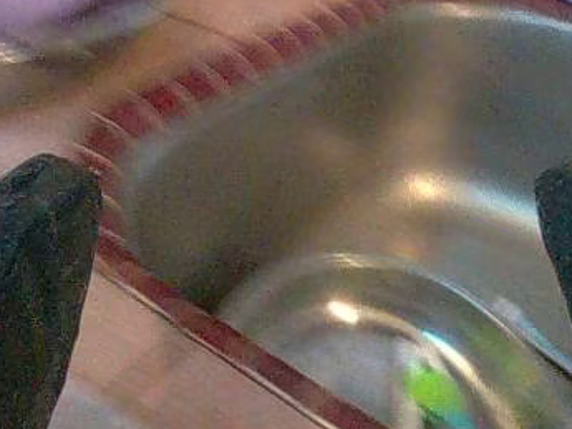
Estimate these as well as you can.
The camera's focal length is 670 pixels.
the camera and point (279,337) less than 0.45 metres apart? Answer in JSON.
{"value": true}
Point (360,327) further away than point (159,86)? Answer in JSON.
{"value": true}
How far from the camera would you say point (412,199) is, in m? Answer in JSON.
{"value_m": 0.423}
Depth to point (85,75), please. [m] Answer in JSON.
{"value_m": 0.249}
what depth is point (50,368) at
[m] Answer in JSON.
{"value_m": 0.082}
